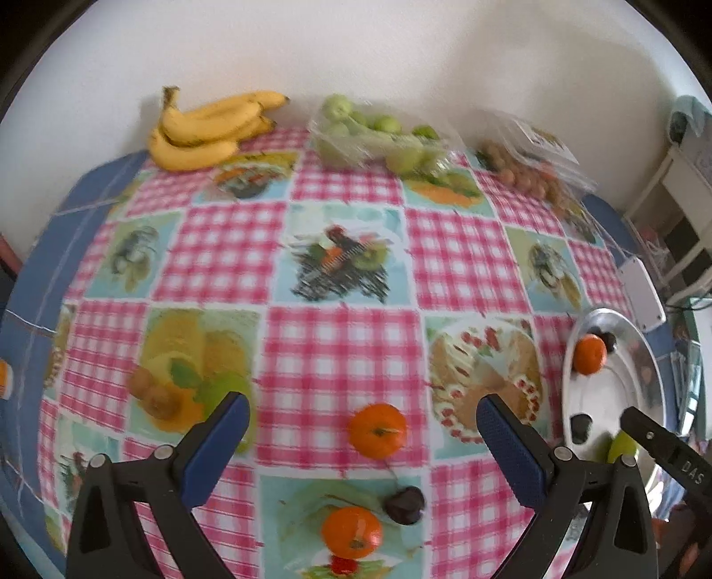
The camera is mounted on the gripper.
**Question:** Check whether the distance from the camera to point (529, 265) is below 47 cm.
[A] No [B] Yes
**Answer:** B

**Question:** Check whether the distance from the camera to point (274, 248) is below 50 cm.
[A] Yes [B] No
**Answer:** A

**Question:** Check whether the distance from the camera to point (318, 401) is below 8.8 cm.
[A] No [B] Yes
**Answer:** A

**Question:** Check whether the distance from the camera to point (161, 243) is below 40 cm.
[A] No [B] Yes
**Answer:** B

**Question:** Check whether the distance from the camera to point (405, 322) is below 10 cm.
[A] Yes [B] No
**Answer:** B

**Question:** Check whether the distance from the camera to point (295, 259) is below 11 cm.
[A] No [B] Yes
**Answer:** A

